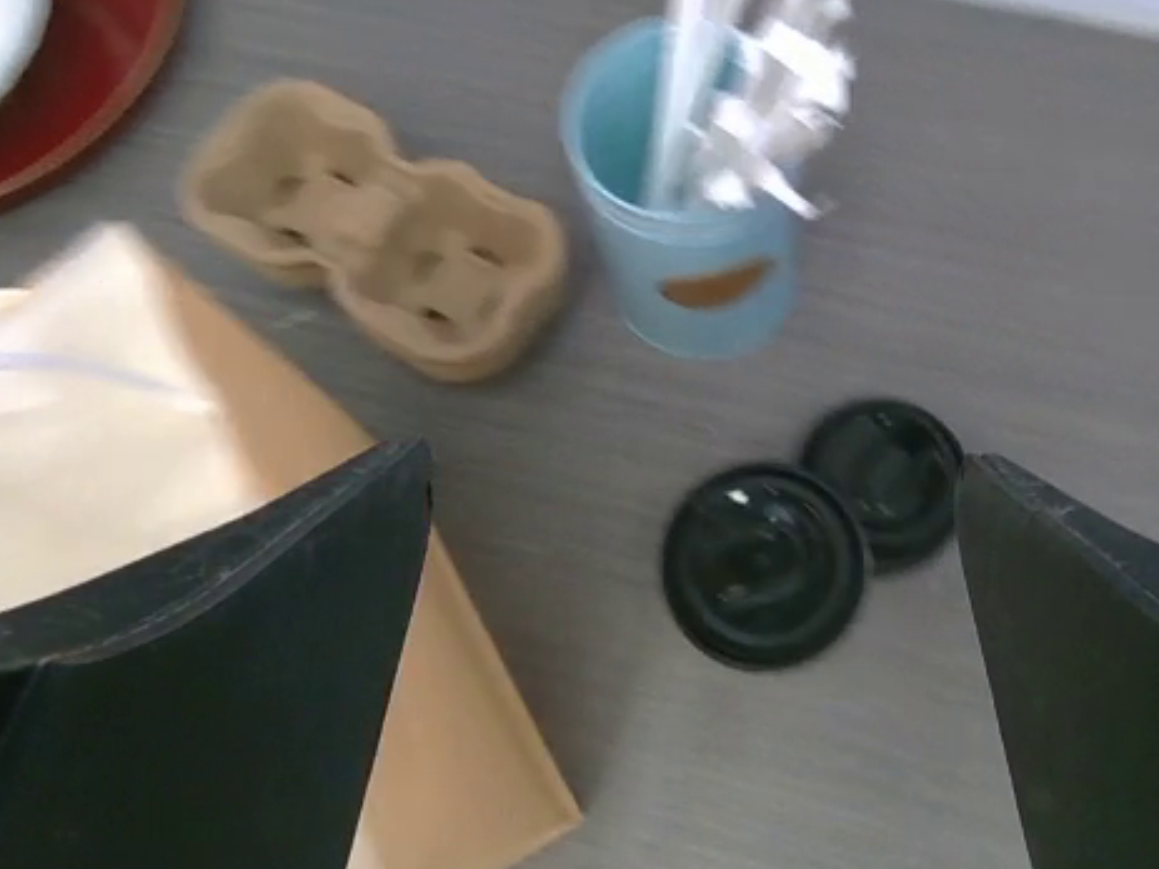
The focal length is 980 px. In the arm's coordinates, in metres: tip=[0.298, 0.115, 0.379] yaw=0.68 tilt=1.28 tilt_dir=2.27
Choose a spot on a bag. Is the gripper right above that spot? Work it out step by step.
Bag: at (93, 416)
Going straight down, the gripper lands at: (736, 666)
Error right in the picture ≈ -0.178 m
Error up in the picture ≈ 0.050 m
Picture right, in the arm's axes = (cos(yaw), sin(yaw)) = (cos(0.68), sin(0.68)) = (0.778, 0.629)
Picture up, in the arm's axes = (-sin(yaw), cos(yaw)) = (-0.629, 0.778)
Move = error right × picture right + error up × picture up = -0.178 × (0.778, 0.629) + 0.050 × (-0.629, 0.778) = (-0.170, -0.073) m
New position = tip + move = (0.298, 0.115) + (-0.170, -0.073) = (0.128, 0.042) m
Length of the move = √((-0.170)² + (-0.073)²) = 0.185 m
Lined up (within 0.02 m)? 0.185 ≥ 0.02, so no
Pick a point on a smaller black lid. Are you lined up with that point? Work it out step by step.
Smaller black lid: at (879, 449)
Going straight down, the gripper lands at: (736, 666)
Error right in the picture ≈ 0.071 m
Error up in the picture ≈ 0.110 m
Picture right, in the arm's axes = (cos(yaw), sin(yaw)) = (cos(0.68), sin(0.68)) = (0.778, 0.629)
Picture up, in the arm's axes = (-sin(yaw), cos(yaw)) = (-0.629, 0.778)
Move = error right × picture right + error up × picture up = 0.071 × (0.778, 0.629) + 0.110 × (-0.629, 0.778) = (-0.014, 0.130) m
New position = tip + move = (0.298, 0.115) + (-0.014, 0.130) = (0.284, 0.245) m
Length of the move = √((-0.014)² + 0.130²) = 0.131 m
Lined up (within 0.02 m)? 0.131 ≥ 0.02, so no
